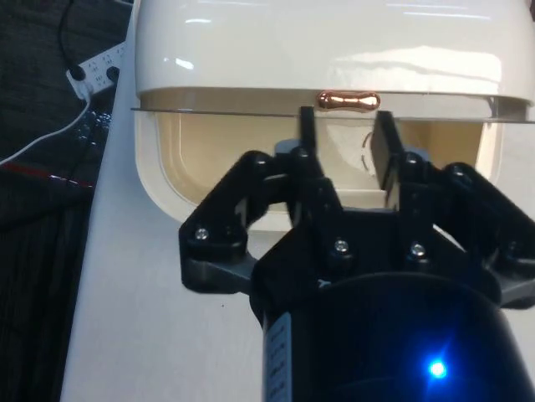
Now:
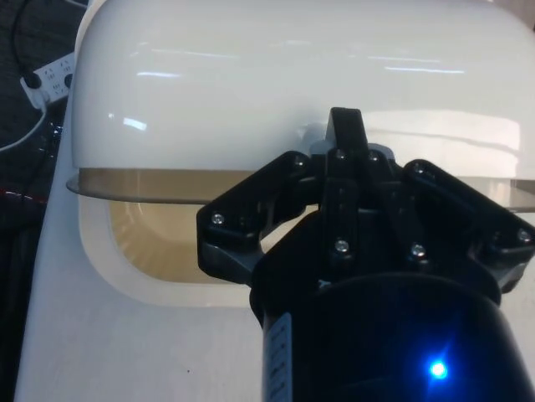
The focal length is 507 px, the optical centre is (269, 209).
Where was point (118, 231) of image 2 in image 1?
[167, 166]
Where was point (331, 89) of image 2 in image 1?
[342, 22]
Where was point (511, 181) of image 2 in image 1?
[489, 97]
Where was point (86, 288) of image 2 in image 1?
[135, 230]
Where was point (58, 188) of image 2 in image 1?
[112, 142]
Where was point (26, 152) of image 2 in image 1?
[71, 139]
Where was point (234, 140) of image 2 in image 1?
[265, 63]
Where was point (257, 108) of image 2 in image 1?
[283, 37]
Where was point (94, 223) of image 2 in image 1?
[148, 156]
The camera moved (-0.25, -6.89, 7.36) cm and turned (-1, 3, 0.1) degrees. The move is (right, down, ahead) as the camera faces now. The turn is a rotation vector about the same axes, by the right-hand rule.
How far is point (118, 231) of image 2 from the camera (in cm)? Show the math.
In image 1: (167, 166)
Lens distortion: small
Without the rotation = (167, 166) rotated by (1, -3, -0.1) degrees = (139, 157)
Shift in y = 157 - 231 = -74 px
Pixels from centre = 157 - 209 = -52 px
Depth = (focal length × move down - pixels from centre × move ahead) / shift = (507 × (-6.89) - (-52) × 7.36) / (-74) = (-3493.23 - (-382.72)) / (-74) = -3110.51 / (-74) = 42.0 cm
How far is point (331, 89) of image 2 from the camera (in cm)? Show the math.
In image 1: (342, 22)
Lens distortion: small
Without the rotation = (342, 22) rotated by (1, -3, -0.1) degrees = (315, 13)
Shift in y = 13 - 89 = -76 px
Pixels from centre = 13 - 209 = -196 px
Depth = (focal length × move down - pixels from centre × move ahead) / shift = (507 × (-6.89) - (-196) × 7.36) / (-76) = (-3493.23 - (-1442.56)) / (-76) = -2050.67 / (-76) = 27.0 cm
